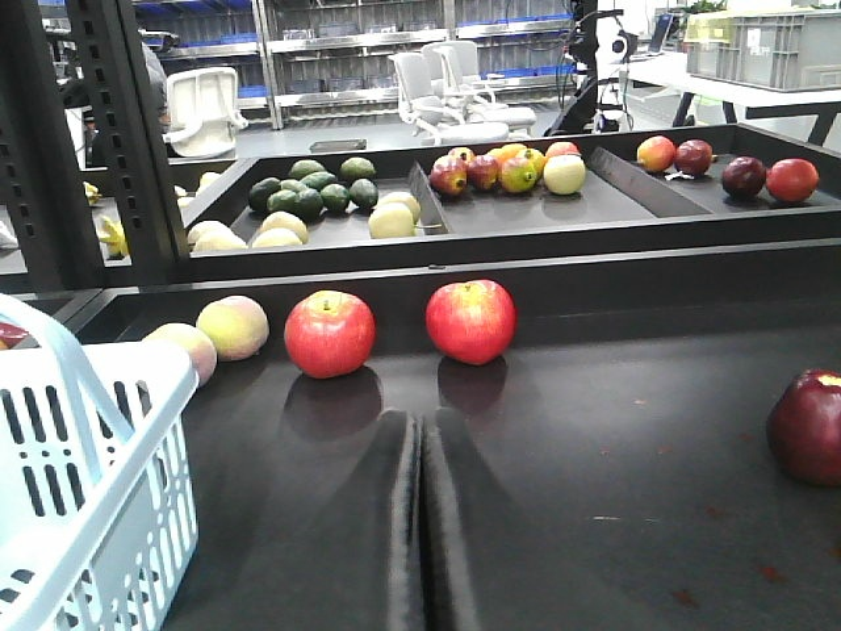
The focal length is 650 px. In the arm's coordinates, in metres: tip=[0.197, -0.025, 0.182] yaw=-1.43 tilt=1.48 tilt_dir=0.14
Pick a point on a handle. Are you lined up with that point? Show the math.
Handle: at (57, 341)
Spot straight below the gripper: below the picture
Error right in the picture ≈ -0.167 m
Error up in the picture ≈ 0.169 m
Picture right, in the arm's axes = (cos(yaw), sin(yaw)) = (cos(-1.43), sin(-1.43)) = (0.140, -0.990)
Picture up, in the arm's axes = (-sin(yaw), cos(yaw)) = (0.990, 0.140)
Move = error right × picture right + error up × picture up = -0.167 × (0.140, -0.990) + 0.169 × (0.990, 0.140) = (0.144, 0.189) m
Target = tip + move = (0.197, -0.025) + (0.144, 0.189) = (0.341, 0.164) m
Distance to move = √(0.144² + 0.189²) = 0.238 m
Lined up (within 0.02 m)? 0.238 ≥ 0.02, so no
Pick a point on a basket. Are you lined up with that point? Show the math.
Basket: at (97, 525)
Spot straight below the gripper: below the picture
Error right in the picture ≈ -0.154 m
Error up in the picture ≈ 0.134 m
Picture right, in the arm's axes = (cos(yaw), sin(yaw)) = (cos(-1.43), sin(-1.43)) = (0.140, -0.990)
Picture up, in the arm's axes = (-sin(yaw), cos(yaw)) = (0.990, 0.140)
Move = error right × picture right + error up × picture up = -0.154 × (0.140, -0.990) + 0.134 × (0.990, 0.140) = (0.111, 0.171) m
Target = tip + move = (0.197, -0.025) + (0.111, 0.171) = (0.308, 0.146) m
Distance to move = √(0.111² + 0.171²) = 0.204 m
Lined up (within 0.02 m)? 0.204 ≥ 0.02, so no
